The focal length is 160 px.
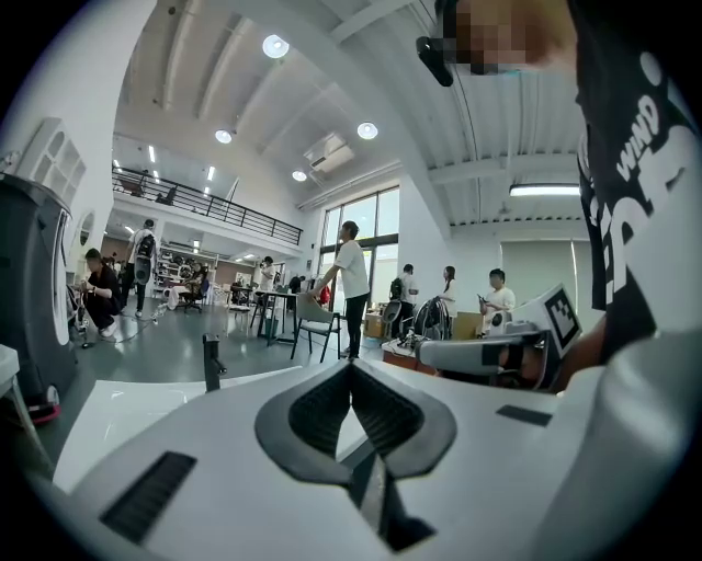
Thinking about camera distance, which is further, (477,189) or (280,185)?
(280,185)

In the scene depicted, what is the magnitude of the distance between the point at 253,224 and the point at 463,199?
6.282 meters

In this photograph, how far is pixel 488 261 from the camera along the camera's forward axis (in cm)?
286.5

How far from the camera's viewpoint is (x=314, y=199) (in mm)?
6000

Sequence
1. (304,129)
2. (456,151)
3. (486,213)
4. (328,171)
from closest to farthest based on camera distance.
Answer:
1. (456,151)
2. (486,213)
3. (304,129)
4. (328,171)

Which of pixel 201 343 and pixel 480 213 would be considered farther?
pixel 480 213

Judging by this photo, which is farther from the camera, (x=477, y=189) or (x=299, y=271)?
(x=299, y=271)

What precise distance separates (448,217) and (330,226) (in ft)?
14.582

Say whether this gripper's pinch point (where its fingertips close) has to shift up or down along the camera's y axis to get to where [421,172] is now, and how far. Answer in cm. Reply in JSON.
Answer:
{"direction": "up", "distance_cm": 137.0}

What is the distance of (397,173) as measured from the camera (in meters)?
4.460

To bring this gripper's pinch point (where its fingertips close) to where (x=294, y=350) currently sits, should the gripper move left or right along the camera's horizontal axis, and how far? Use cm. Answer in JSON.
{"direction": "left", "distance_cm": 71.6}

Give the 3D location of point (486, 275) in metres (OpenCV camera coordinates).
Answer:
(2.808, -0.090, 2.869)

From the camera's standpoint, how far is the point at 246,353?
1.698 m

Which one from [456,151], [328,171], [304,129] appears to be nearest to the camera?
[456,151]

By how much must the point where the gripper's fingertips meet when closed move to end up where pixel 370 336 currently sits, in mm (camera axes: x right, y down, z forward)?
(410, 1189, 3357)

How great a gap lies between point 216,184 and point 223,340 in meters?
5.695

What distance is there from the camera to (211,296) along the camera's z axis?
4.173m

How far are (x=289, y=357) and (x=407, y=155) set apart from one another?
105.89 inches

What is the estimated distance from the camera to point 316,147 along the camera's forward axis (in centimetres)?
421.5

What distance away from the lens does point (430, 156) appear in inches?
65.35

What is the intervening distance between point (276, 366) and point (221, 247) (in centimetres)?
559.2

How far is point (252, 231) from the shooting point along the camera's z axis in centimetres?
521.3

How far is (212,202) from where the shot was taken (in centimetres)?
419.0

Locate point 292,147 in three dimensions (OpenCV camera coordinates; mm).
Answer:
(-1952, -4435, 4475)

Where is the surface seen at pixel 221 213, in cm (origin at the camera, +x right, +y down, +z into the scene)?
(-447.1, -230.9, 461.2)

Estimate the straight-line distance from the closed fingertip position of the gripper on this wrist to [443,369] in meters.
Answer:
0.088

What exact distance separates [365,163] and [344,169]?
0.805 m
